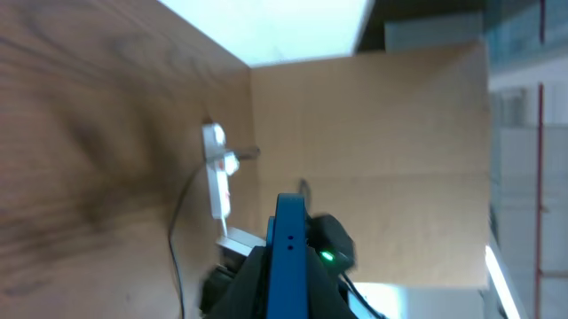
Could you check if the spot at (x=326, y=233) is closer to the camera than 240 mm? No.
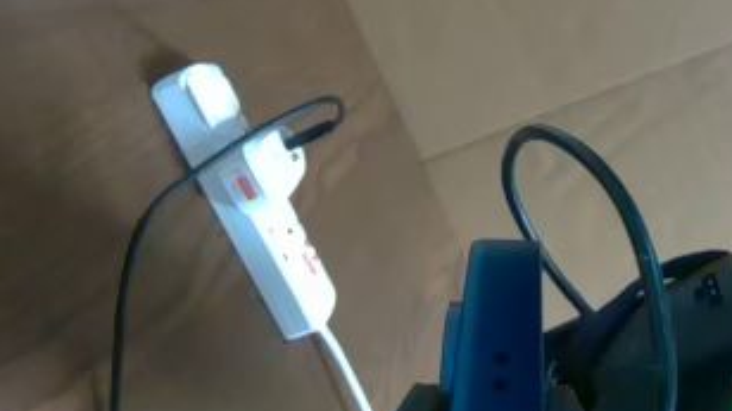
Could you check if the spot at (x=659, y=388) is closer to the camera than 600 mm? Yes.
